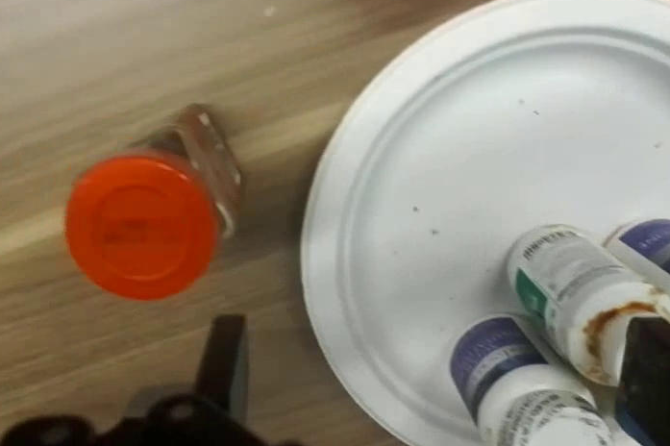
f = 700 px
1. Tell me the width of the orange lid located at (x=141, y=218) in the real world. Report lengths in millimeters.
~44 mm.
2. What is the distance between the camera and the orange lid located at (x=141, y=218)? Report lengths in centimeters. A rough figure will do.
~20 cm.
